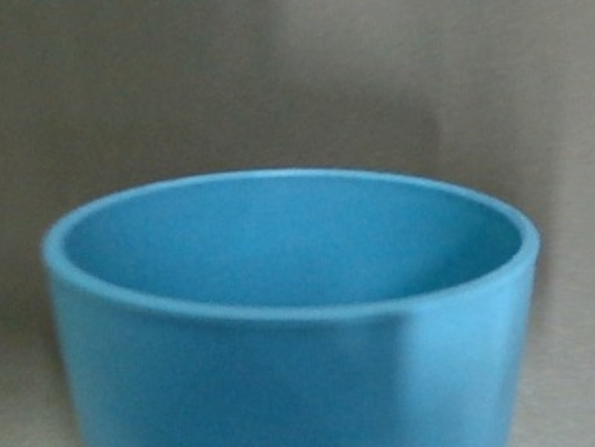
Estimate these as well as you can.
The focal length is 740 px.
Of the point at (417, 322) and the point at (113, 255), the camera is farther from the point at (113, 255).
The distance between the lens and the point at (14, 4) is 156 millimeters.
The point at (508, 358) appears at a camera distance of 129 millimeters.
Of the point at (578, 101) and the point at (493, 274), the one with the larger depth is the point at (578, 101).
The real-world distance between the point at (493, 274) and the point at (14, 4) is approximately 109 millimeters.
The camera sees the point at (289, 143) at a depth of 161 millimeters.
